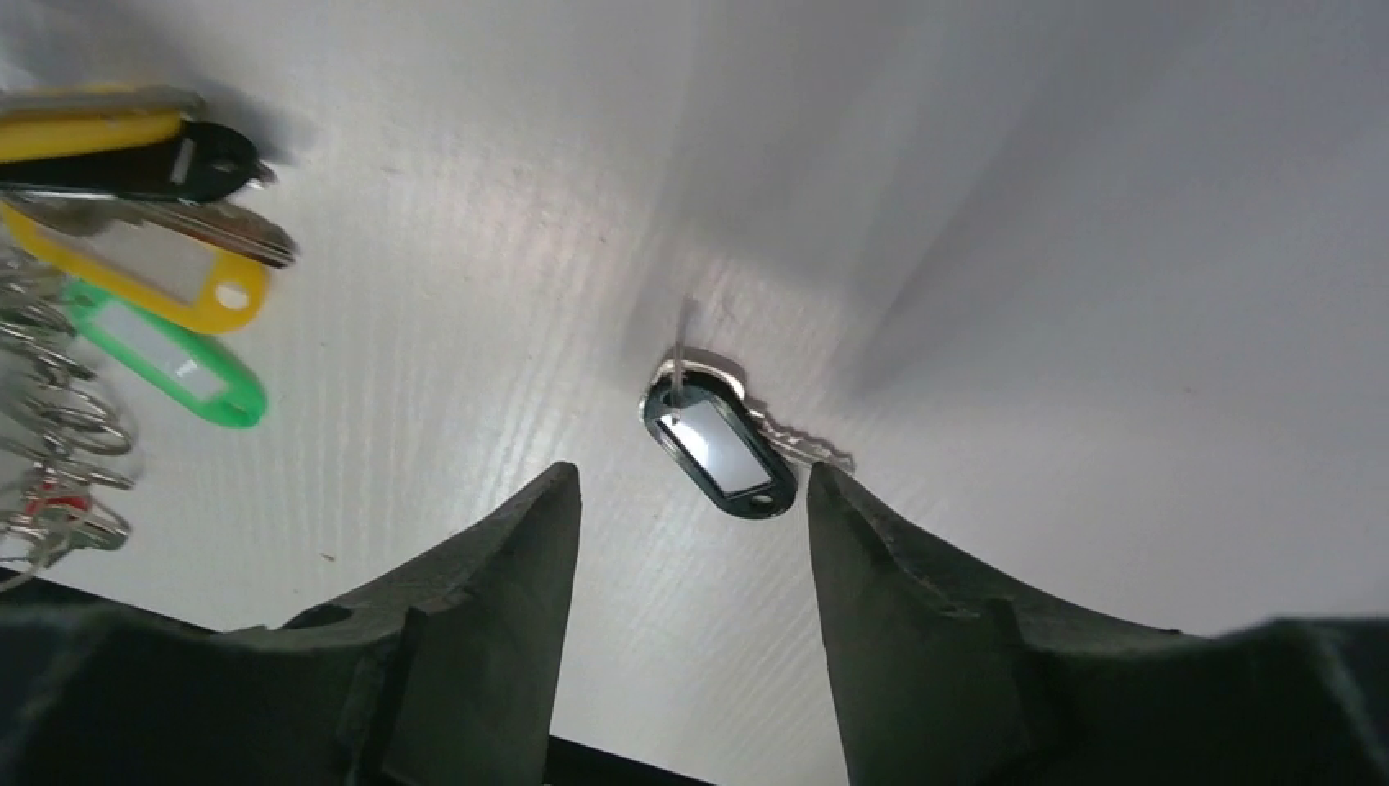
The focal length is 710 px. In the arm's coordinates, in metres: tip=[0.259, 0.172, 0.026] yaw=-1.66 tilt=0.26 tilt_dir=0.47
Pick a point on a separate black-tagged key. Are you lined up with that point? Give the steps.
Separate black-tagged key: at (706, 433)
Going straight down, the gripper lands at: (703, 420)
Gap right in the image: about 0.000 m
Gap up in the image: about -0.004 m
Image right, in the arm's axes = (cos(yaw), sin(yaw)) = (cos(-1.66), sin(-1.66)) = (-0.089, -0.996)
Image up, in the arm's axes = (-sin(yaw), cos(yaw)) = (0.996, -0.089)
Move = gap right * image right + gap up * image up = 0.000 * (-0.089, -0.996) + (-0.004) * (0.996, -0.089) = (-0.004, 0.000) m
Goal = tip + move = (0.259, 0.172) + (-0.004, 0.000) = (0.255, 0.172) m
Length of the move = sqrt((-0.004)^2 + 0.000^2) = 0.004 m
Lined up (within 0.02 m)? 0.004 < 0.02, so yes
